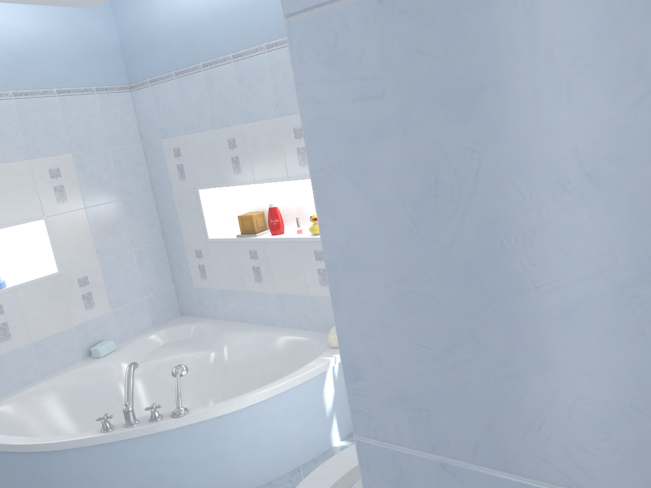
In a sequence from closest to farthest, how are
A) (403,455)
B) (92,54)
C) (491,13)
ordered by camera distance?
(491,13) → (403,455) → (92,54)

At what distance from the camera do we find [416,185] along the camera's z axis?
0.38 metres

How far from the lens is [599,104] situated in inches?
11.7

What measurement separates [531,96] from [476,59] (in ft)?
0.13

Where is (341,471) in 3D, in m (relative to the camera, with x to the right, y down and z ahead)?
(0.04, 0.51, 1.25)

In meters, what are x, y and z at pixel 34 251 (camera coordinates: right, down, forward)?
(-1.75, 0.05, 3.38)

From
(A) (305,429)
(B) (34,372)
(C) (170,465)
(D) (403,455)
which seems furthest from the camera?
(B) (34,372)

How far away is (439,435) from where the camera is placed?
1.37ft

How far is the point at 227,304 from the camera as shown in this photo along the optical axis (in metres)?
3.66

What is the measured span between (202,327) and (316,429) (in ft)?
4.15

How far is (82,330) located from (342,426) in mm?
1695

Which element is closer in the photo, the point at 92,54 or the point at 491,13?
the point at 491,13

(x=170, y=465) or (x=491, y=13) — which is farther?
(x=170, y=465)

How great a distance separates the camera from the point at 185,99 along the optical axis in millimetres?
3387

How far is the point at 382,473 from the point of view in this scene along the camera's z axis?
0.46 m

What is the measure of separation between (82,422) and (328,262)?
3.25 m

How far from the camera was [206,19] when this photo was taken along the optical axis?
3118 millimetres

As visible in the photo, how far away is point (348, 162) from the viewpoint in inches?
15.8

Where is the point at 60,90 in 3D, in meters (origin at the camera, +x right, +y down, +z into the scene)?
(-1.56, -0.90, 3.31)

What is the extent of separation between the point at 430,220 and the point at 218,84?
9.95 feet

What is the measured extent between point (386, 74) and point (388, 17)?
0.03 m

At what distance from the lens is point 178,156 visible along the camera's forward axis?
140 inches

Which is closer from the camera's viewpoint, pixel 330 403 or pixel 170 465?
pixel 170 465
